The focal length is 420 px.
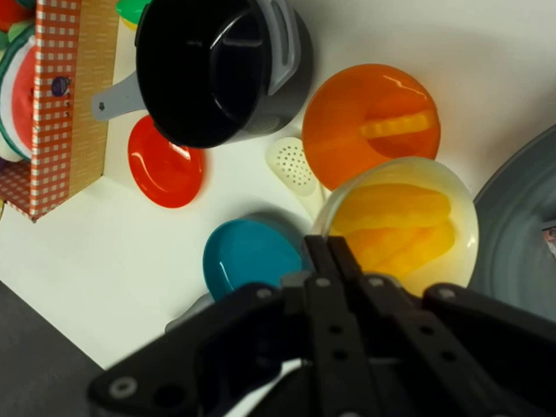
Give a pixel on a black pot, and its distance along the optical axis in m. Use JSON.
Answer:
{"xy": [207, 70], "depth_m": 0.356}

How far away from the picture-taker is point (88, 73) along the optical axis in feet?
1.30

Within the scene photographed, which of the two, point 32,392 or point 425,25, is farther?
point 32,392

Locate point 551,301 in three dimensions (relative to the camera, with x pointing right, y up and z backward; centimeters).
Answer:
(17.6, -6.0, -29.0)

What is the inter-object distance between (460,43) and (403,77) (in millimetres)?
67

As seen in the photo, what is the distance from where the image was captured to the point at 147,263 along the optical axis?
484 mm

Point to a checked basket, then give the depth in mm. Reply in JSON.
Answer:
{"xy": [85, 87], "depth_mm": 398}

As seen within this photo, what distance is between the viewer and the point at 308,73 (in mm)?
313

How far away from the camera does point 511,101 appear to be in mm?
280

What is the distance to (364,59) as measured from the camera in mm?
315

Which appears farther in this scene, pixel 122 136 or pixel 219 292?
pixel 122 136

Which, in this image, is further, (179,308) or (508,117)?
(179,308)

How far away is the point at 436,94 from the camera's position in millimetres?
298

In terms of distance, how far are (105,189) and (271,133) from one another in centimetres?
25.2

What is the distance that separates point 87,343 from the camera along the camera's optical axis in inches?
23.00

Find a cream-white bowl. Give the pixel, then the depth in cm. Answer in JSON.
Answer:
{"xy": [465, 232], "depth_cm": 20.2}

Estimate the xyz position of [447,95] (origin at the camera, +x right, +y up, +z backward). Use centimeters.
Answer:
(11.3, 7.6, -29.5)

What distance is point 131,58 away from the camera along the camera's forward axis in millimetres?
419

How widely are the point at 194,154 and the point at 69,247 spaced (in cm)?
27.1

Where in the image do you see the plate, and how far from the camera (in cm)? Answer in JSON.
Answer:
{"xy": [514, 232], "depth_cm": 28.4}

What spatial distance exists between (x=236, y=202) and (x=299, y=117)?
0.337 feet
